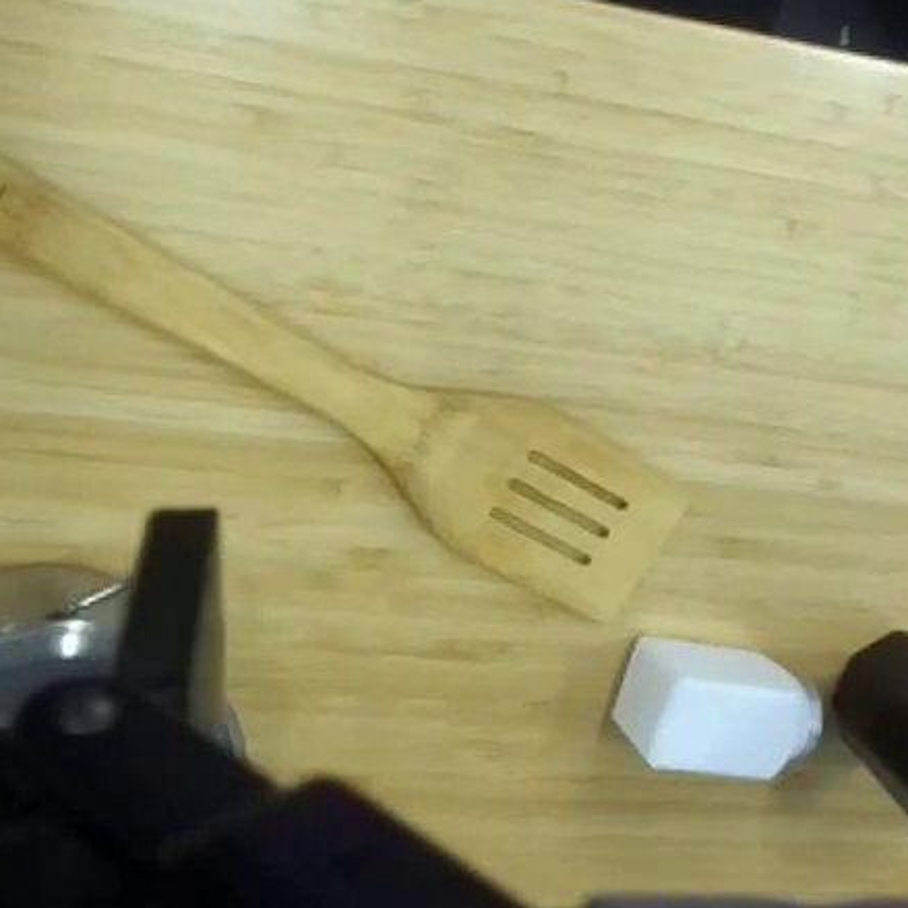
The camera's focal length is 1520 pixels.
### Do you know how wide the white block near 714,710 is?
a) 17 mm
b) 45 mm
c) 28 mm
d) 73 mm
b)

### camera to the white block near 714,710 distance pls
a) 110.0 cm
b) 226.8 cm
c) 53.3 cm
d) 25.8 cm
c)

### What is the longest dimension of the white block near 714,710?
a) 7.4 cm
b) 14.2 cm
a)

